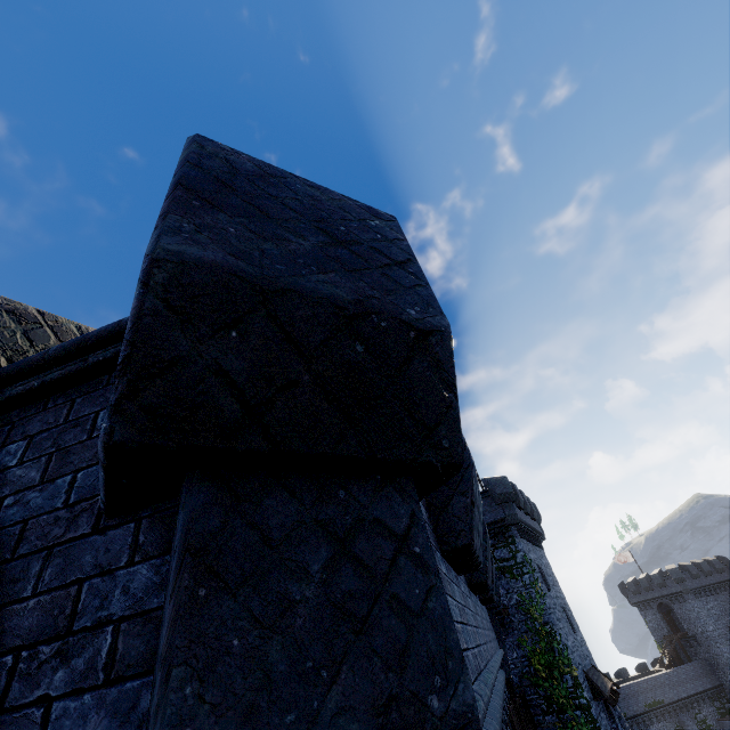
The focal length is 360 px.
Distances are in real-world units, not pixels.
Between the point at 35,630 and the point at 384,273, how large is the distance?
1.92 meters

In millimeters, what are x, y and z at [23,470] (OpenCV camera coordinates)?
(-1536, 475, 1642)

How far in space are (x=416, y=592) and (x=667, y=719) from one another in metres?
69.6

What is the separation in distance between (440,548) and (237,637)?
2.35 meters

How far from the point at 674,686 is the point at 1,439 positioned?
72.0 m

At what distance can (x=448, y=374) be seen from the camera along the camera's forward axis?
1742 millimetres

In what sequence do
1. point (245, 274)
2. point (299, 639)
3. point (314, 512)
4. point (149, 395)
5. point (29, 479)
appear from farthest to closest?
1. point (29, 479)
2. point (245, 274)
3. point (314, 512)
4. point (149, 395)
5. point (299, 639)

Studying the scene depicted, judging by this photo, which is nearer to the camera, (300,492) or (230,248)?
(300,492)

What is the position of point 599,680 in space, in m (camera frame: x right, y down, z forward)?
(14.61, 19.66, 22.75)

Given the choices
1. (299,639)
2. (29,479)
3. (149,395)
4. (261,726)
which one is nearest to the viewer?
(261,726)

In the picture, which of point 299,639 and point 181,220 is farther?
point 181,220

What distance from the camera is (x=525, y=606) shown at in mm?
22641

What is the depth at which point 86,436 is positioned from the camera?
5.40ft

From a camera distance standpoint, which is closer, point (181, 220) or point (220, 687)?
point (220, 687)

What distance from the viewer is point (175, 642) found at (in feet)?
2.90

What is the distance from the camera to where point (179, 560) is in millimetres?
1007

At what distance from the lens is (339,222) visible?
6.76 feet

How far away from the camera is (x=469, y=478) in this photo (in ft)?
10.5

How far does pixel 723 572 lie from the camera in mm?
53406

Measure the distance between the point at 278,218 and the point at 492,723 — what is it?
4329mm

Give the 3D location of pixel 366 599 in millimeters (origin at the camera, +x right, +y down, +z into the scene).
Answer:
(5, 738, 1148)

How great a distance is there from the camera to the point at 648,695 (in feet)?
146

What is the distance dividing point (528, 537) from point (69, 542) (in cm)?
3190
